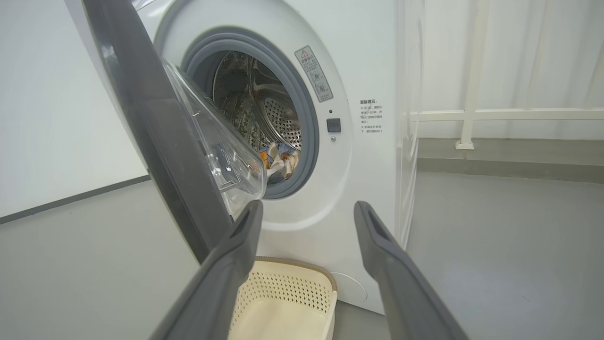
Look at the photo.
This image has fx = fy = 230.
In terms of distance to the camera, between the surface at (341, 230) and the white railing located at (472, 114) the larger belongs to the white railing located at (472, 114).
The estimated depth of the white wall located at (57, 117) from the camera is 136.2 centimeters.
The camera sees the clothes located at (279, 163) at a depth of 57.2 centimeters.
